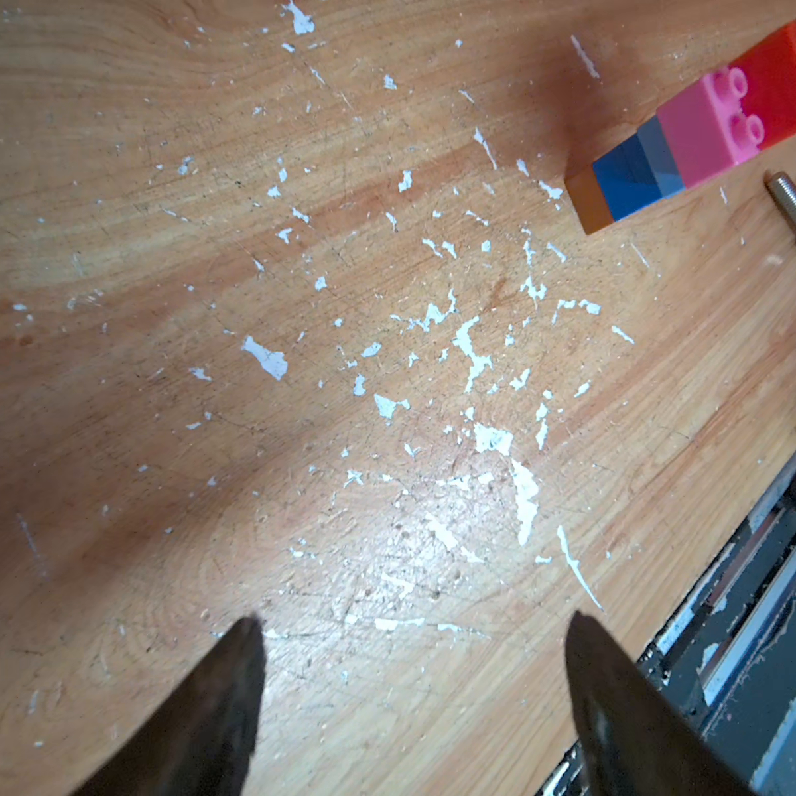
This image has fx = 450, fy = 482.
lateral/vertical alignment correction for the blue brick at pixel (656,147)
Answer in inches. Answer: right: 4.1 inches, up: 3.4 inches
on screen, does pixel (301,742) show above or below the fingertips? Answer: below
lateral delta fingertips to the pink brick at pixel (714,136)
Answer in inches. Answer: right: 4.3 inches
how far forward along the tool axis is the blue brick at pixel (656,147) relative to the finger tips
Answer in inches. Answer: 5.7 inches
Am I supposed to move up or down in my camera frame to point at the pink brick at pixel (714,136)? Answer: up
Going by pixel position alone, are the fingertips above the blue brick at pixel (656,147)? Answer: no
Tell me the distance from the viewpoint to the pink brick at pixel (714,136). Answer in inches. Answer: 6.3 inches
